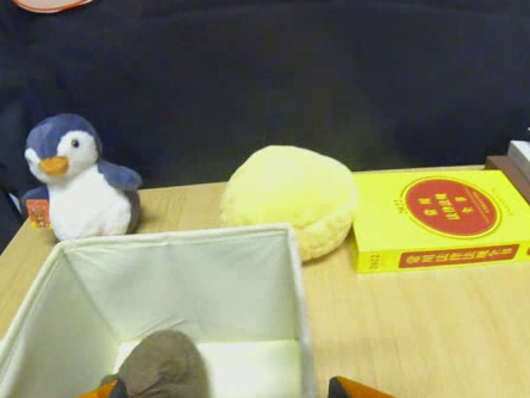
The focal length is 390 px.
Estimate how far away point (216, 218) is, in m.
0.601
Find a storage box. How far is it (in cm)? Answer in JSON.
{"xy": [204, 283], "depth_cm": 32.9}
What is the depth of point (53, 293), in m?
0.284
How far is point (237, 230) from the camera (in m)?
0.289
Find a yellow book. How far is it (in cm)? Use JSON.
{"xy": [442, 217], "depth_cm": 44.3}
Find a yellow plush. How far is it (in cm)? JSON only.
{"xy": [290, 187], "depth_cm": 40.9}
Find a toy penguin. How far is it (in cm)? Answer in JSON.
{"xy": [93, 187], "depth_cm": 50.0}
